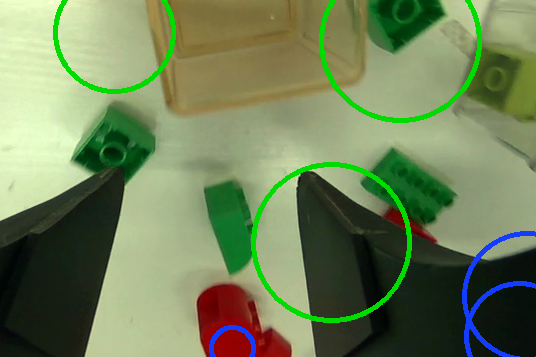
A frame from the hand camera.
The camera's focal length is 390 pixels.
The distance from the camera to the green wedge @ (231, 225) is 22.1cm.
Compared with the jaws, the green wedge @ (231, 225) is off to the right.
